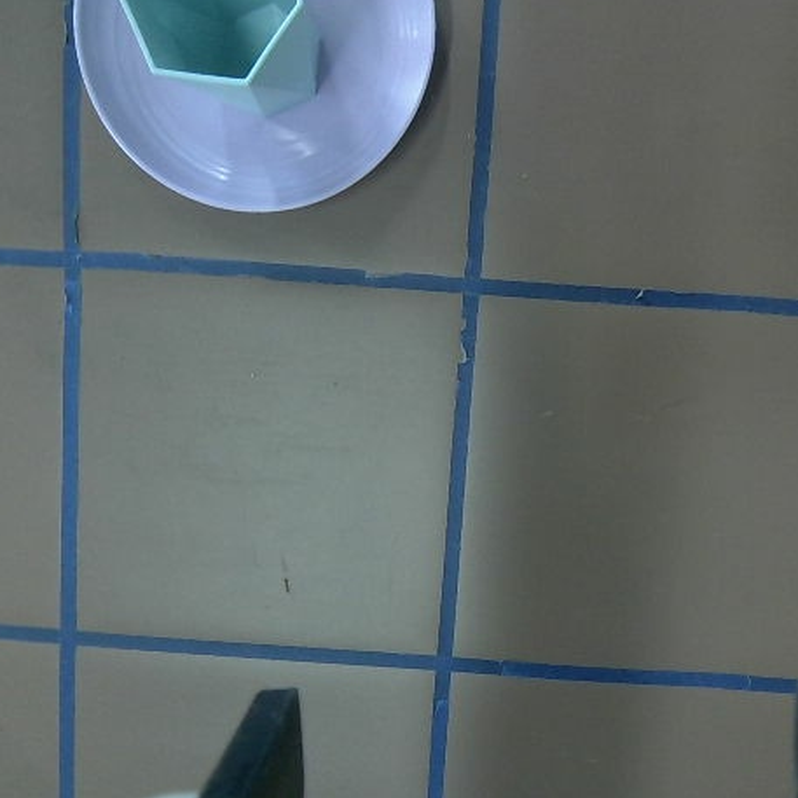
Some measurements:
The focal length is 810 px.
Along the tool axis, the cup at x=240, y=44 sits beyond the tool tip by 33.6 centimeters.
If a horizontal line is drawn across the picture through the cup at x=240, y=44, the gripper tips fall below it.
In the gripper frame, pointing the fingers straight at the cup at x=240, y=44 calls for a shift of 15.4 centimeters left and 23.5 centimeters up.
